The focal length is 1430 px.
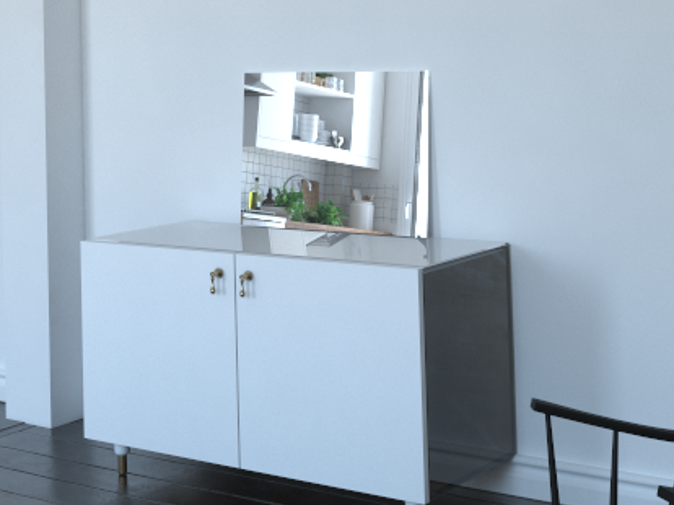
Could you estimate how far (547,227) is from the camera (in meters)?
4.28

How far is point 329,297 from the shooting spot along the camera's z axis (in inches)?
159

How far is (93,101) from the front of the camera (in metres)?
5.16

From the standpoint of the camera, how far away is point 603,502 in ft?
14.1

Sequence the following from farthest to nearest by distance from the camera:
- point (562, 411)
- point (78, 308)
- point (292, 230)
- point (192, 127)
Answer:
point (292, 230) > point (78, 308) > point (192, 127) > point (562, 411)

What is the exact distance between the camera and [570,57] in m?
4.17

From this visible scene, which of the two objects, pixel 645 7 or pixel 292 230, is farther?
pixel 292 230

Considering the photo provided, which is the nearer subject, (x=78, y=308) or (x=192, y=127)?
(x=192, y=127)

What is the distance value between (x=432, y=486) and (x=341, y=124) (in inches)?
218

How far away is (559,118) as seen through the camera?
166 inches

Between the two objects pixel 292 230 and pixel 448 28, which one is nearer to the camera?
pixel 448 28

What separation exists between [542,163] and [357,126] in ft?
2.03

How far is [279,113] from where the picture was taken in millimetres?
4709

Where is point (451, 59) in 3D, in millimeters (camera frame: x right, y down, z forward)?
(351, -582, 4369)

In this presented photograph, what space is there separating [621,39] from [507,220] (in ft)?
2.10

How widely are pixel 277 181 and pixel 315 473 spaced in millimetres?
1015

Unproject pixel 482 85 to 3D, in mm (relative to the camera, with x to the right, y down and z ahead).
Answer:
(437, -497, 4325)

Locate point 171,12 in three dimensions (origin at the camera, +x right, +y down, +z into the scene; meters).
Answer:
(-0.57, -0.83, 4.92)

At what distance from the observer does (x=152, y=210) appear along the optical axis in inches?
200

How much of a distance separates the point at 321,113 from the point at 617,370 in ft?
3.90

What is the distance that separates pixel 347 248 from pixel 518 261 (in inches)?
82.9

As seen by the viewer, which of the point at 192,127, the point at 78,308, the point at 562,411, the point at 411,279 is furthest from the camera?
the point at 78,308

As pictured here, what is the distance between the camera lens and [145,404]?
4456 mm
